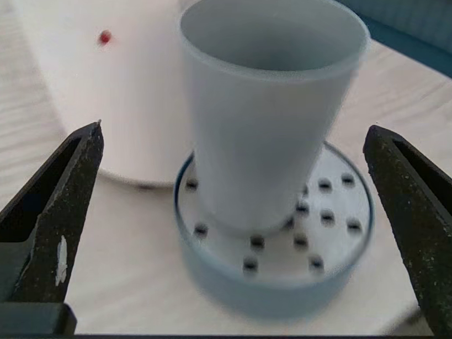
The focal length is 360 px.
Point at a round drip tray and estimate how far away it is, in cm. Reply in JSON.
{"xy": [274, 274], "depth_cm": 20.8}
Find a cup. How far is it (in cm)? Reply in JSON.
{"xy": [277, 41], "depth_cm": 19.6}
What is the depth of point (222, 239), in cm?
22.3
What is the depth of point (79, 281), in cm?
25.5
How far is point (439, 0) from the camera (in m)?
1.004
